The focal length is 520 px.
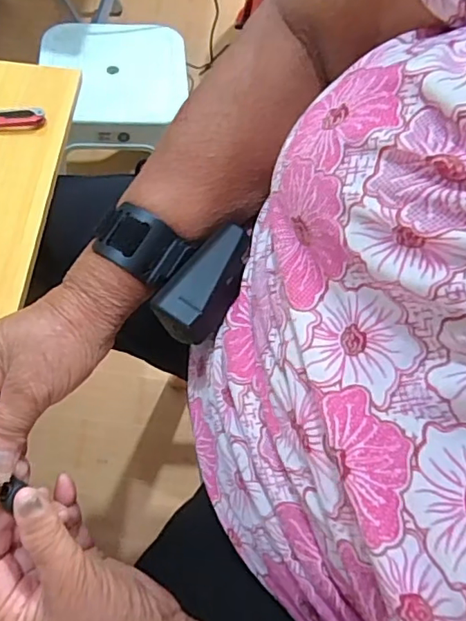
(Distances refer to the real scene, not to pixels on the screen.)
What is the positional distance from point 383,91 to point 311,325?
0.093m

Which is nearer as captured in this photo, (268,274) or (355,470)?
(355,470)

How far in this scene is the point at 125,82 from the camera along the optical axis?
2.685ft

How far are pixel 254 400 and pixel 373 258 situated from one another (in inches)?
4.24

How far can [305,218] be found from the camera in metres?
0.223

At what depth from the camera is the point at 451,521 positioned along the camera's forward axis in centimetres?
19.1

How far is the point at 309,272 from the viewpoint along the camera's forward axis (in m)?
0.234

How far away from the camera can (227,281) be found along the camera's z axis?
29.7 centimetres

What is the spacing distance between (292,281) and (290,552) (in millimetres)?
136

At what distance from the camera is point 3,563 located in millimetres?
278

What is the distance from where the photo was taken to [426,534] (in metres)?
0.196

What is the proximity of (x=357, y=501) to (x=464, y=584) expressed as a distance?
37mm

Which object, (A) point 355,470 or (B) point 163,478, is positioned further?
(B) point 163,478

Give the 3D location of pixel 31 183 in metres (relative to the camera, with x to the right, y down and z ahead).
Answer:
(-0.174, -0.108, 0.414)

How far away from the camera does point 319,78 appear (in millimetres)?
297

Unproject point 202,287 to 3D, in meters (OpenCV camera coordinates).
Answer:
(-0.020, -0.013, 0.288)

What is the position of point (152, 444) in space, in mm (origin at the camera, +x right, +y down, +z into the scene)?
(-135, 207, 812)

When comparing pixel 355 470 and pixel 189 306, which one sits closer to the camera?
pixel 355 470

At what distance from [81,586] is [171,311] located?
0.148 m

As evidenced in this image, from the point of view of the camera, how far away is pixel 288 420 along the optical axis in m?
0.248

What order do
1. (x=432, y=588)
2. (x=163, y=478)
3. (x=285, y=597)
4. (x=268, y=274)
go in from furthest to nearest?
(x=163, y=478) → (x=285, y=597) → (x=268, y=274) → (x=432, y=588)

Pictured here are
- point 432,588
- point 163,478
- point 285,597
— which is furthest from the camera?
point 163,478

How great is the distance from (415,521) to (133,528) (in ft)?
2.156
